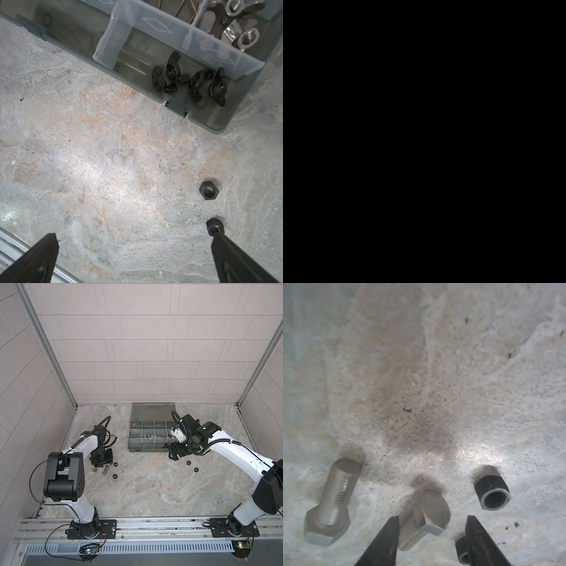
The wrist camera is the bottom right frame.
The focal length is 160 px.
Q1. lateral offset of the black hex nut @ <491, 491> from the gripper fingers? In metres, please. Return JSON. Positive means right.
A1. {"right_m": 0.039}

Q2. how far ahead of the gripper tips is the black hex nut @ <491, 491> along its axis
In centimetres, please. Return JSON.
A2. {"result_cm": 1.4}

